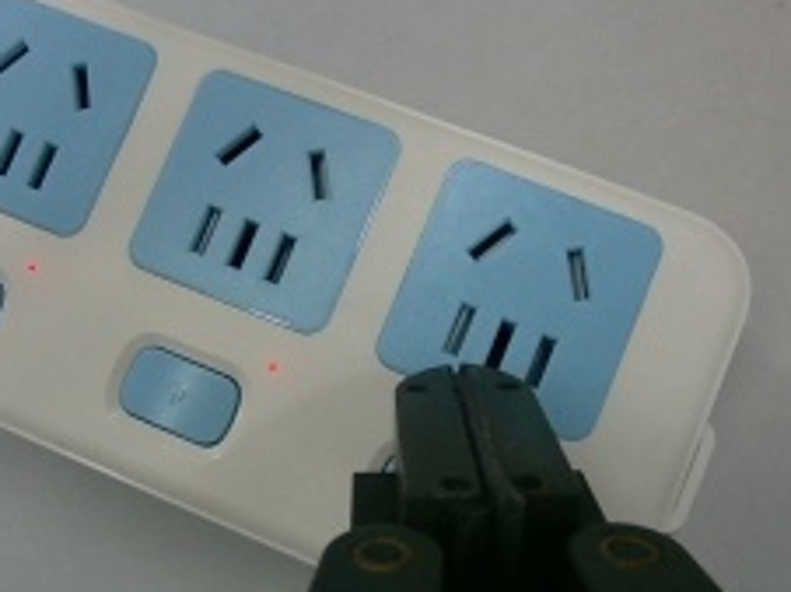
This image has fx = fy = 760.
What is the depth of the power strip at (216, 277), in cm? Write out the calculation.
Physical size ~ 6.9 cm
Opposite edges: (140, 486), (292, 71)
Size in pixels = sqrt((292 - 140)**2 + (486 - 71)**2) = 442 px
Distance = focal length * physical size / size in pixels = 760 * 6.9 / 442 = 11.9 cm
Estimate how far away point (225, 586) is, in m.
0.14
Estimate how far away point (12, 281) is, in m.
0.12
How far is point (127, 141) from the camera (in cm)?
12.0
